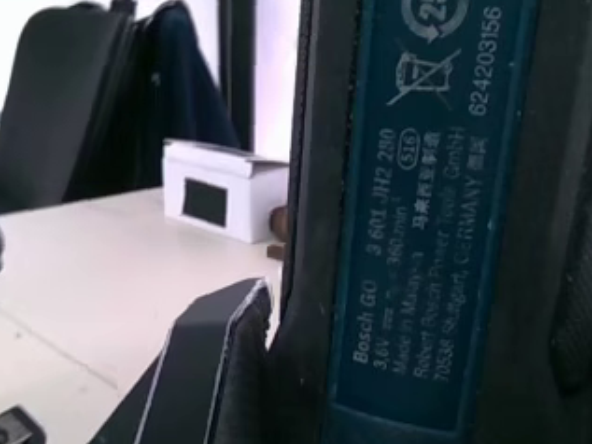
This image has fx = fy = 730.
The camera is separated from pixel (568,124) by 6.5 cm.
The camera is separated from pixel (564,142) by 6.5 cm.
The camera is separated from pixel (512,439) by 7.2 cm.
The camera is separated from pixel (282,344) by 8.1 cm.
